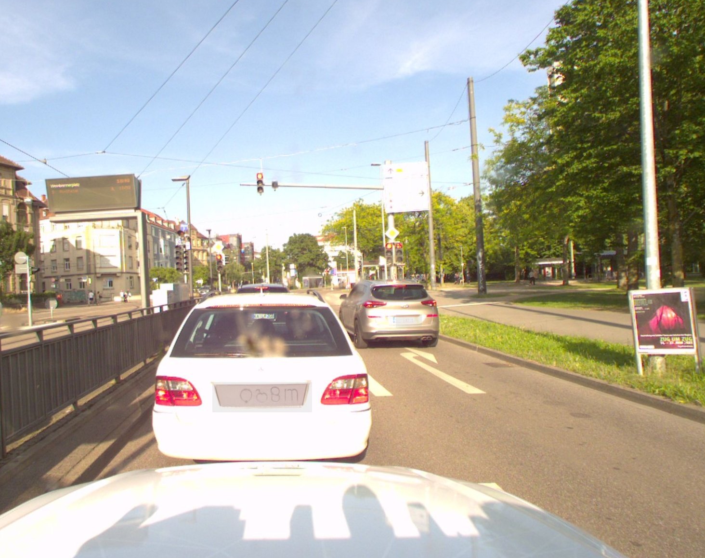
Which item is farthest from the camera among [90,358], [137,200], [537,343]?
[537,343]

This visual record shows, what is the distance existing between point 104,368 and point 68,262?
254 feet

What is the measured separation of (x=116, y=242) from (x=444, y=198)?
5021 cm

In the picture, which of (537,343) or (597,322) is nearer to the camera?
(537,343)

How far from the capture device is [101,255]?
67932mm

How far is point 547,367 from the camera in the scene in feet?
28.0

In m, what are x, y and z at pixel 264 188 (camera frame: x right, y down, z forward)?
(-3.76, -3.63, 18.80)

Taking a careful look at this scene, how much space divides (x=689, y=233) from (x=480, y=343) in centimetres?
1102

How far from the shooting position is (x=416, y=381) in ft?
25.1

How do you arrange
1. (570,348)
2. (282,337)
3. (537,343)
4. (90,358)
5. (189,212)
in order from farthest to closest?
(189,212), (537,343), (570,348), (90,358), (282,337)

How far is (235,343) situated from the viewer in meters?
3.41

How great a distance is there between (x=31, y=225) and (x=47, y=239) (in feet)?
89.2

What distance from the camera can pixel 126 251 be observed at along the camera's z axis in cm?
7178

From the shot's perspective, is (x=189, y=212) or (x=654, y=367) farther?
(x=189, y=212)

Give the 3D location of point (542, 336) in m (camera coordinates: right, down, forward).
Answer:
(3.99, 1.26, 11.28)

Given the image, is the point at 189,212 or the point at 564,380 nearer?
the point at 564,380

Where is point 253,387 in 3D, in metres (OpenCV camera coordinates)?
(-0.75, 0.78, 3.34)

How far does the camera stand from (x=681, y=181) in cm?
1652

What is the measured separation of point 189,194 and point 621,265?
2865 centimetres

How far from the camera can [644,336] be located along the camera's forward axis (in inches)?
295

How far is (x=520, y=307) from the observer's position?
19923 millimetres

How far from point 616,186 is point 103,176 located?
1616cm

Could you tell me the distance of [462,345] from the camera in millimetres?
11760
